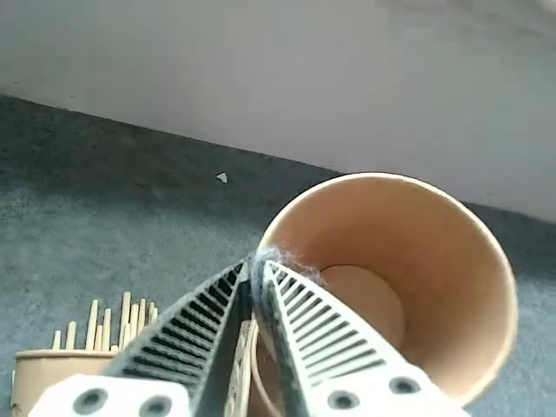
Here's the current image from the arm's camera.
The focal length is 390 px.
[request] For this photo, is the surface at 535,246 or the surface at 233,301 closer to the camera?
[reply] the surface at 233,301
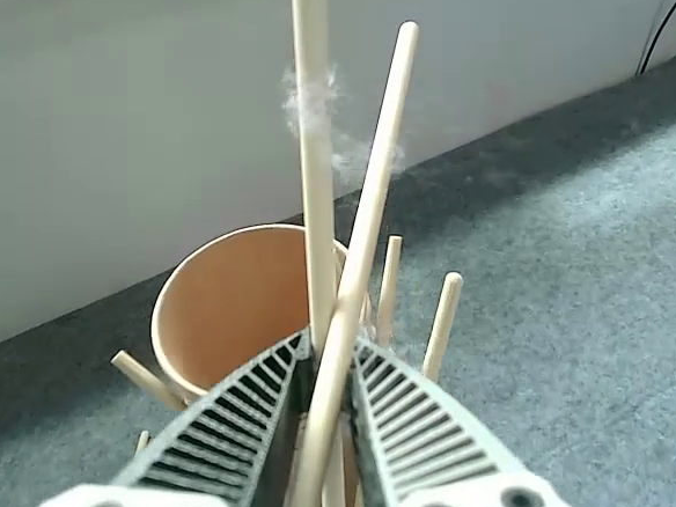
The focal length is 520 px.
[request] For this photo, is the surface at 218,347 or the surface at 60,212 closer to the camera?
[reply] the surface at 218,347
